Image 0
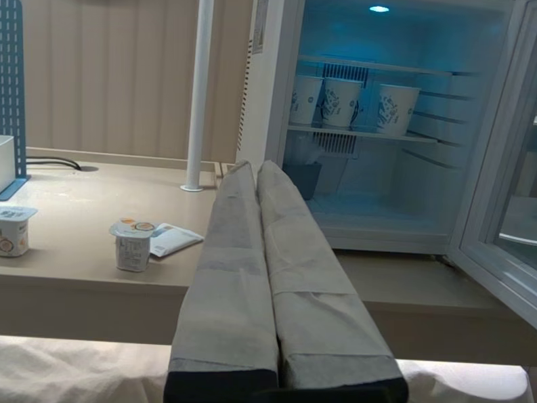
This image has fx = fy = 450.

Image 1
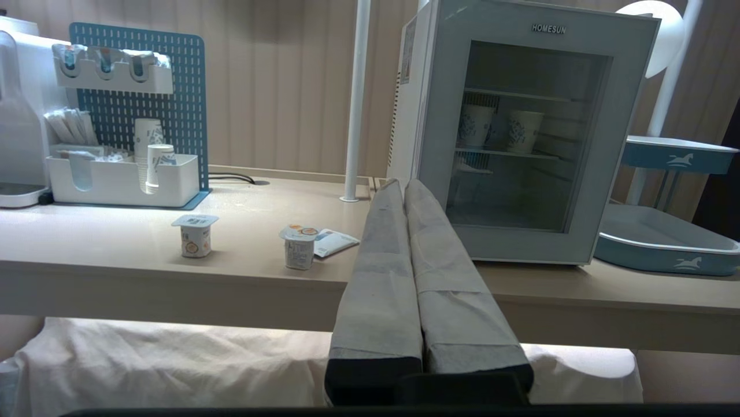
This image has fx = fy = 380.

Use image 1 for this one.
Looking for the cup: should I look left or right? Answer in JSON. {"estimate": "right"}
